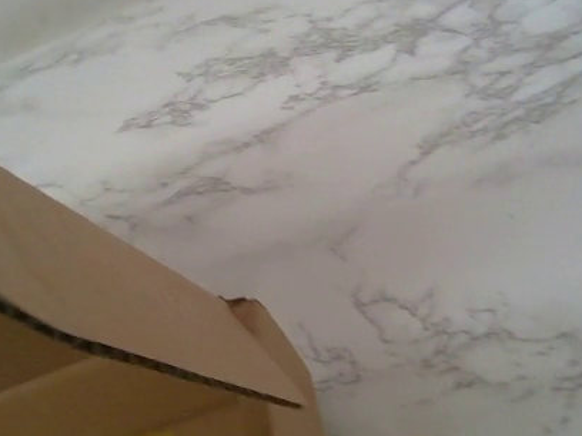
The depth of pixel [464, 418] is 17.1 cm.
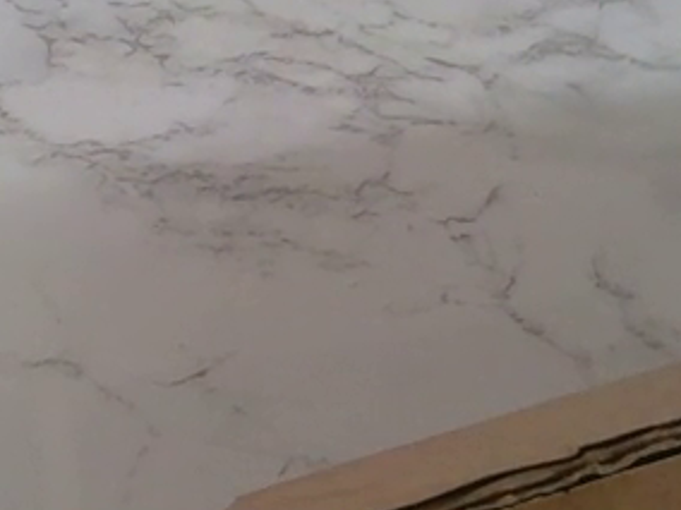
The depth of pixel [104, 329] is 28.7 cm.
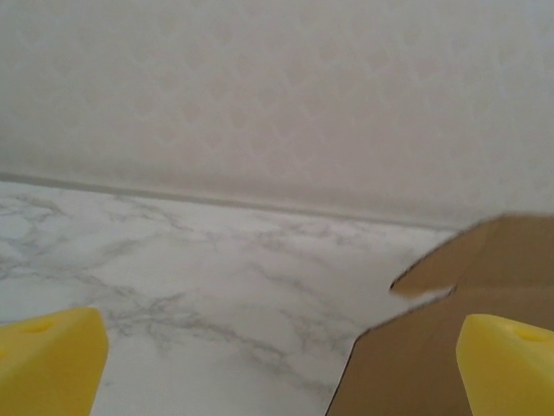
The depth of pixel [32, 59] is 48.2 cm.
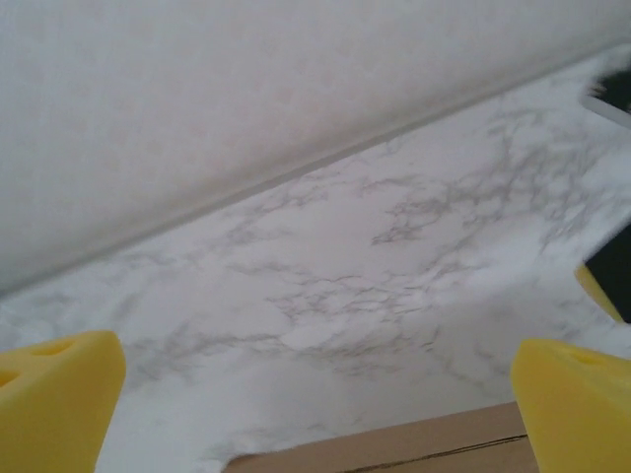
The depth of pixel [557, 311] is 40.4 cm.
